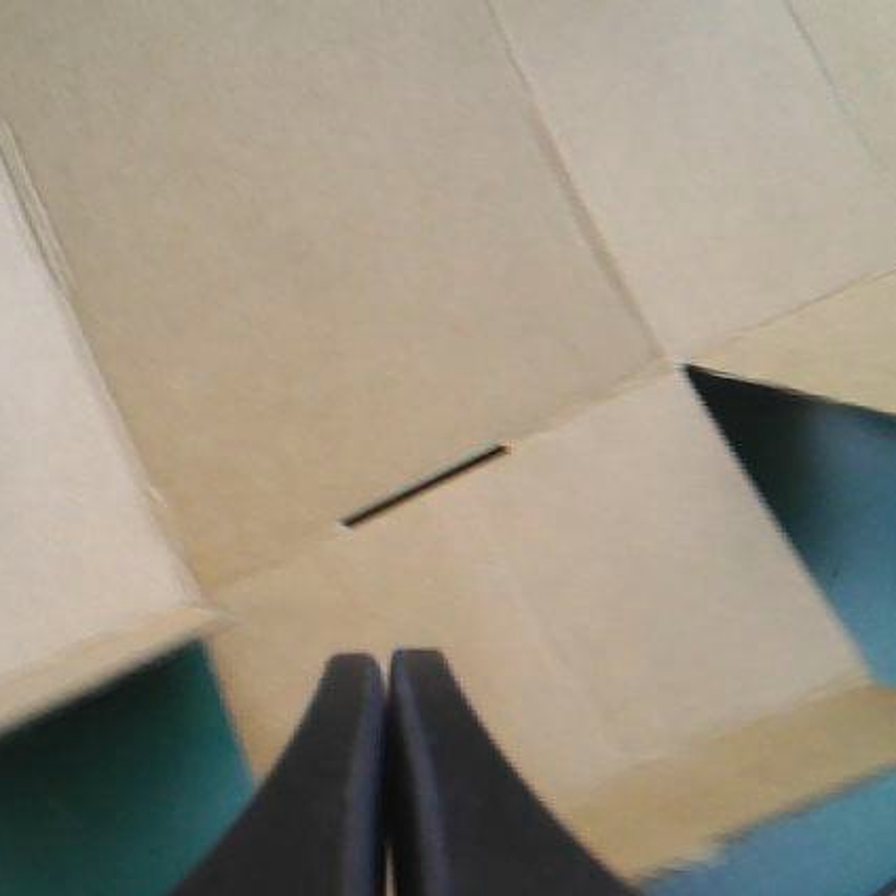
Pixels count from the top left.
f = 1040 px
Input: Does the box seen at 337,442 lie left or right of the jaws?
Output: left
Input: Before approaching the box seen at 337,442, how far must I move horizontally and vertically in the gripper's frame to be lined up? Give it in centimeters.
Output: left by 1.4 / down by 5.4
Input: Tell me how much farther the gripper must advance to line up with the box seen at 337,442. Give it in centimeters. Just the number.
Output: 24.3
